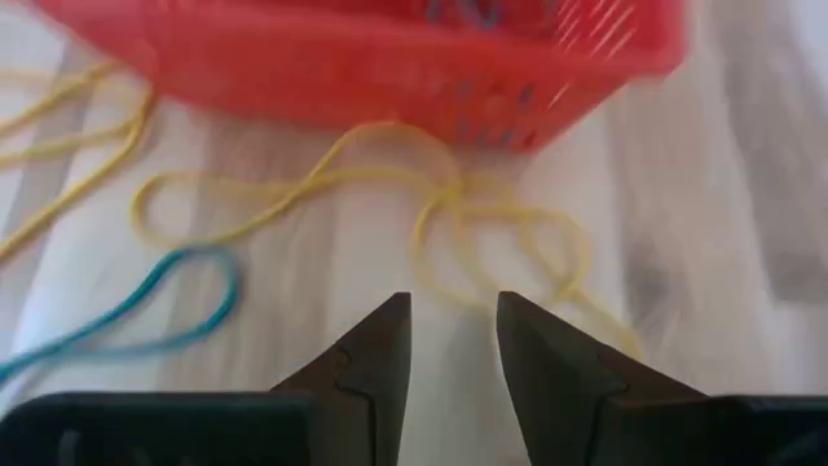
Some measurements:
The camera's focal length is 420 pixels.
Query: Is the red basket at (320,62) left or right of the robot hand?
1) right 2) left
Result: 2
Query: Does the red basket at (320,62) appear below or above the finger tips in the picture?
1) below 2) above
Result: 2
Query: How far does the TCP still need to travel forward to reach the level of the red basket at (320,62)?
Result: 1.1 cm
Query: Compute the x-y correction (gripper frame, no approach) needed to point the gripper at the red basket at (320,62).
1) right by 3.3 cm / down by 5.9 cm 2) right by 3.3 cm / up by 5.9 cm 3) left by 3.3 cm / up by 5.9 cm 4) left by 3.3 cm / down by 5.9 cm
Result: 3
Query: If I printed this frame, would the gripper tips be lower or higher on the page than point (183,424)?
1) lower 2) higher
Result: 2
